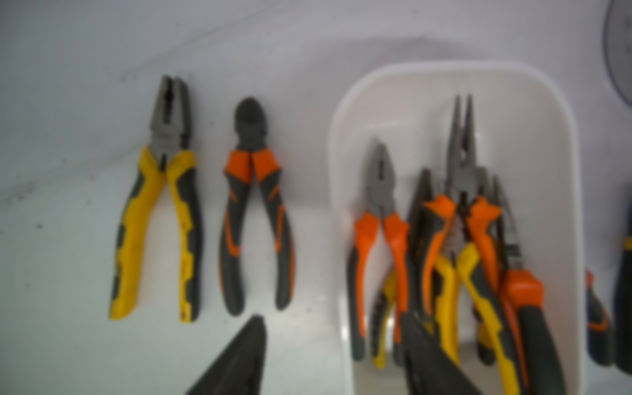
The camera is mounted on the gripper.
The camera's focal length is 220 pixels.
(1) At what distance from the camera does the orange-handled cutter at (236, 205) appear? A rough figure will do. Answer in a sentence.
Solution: From the viewpoint of this photo, the orange-handled cutter at (236, 205) is 166 mm away.
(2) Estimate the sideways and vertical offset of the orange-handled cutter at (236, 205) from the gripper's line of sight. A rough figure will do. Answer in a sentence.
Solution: In the wrist camera view, aligning the jaws with the orange-handled cutter at (236, 205) takes a move of 68 mm left and 8 mm up.
